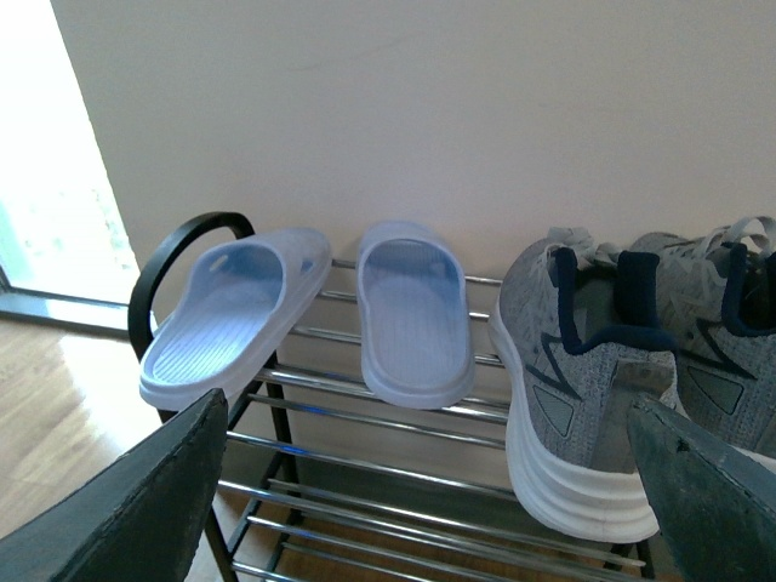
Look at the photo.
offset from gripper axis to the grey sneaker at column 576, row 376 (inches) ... right by 3 / down by 3
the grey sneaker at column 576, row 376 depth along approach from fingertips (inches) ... 4
